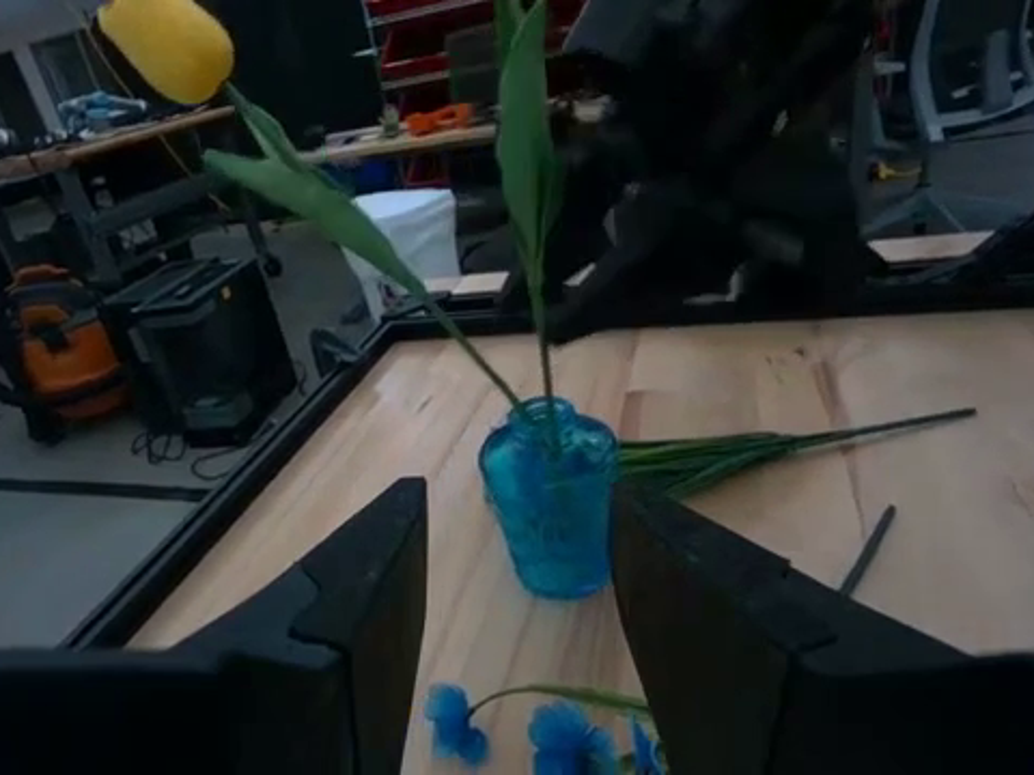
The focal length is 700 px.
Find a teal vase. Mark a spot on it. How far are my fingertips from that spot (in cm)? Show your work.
Where the fingertips would meet: at (528, 515), depth ~ 11.0 cm
Teal vase: at (548, 455), depth ~ 33.7 cm
Ahead = object depth - fingertip depth = 33.7 - 11.0 = 22.7 cm
Right of the fingertips ~ 3.1 cm
Down from the fingertips ~ 1.1 cm
Straight-line distance = sqrt(ahead**2 + right**2 + down**2) = sqrt(22.7**2 + 3.1**2 + 1.1**2) = 22.9 cm
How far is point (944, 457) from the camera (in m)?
0.397
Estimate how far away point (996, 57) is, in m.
2.323
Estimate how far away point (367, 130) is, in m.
3.178
